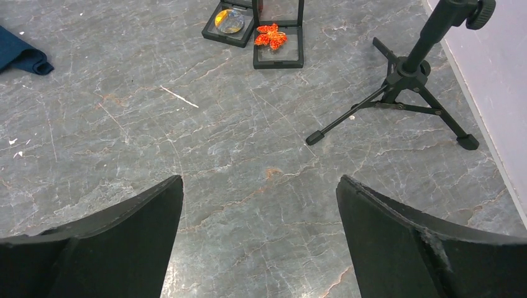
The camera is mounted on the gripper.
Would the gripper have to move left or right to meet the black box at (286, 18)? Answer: right
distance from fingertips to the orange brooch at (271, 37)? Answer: approximately 28.6 cm
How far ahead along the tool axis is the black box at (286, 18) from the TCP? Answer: approximately 33.2 cm
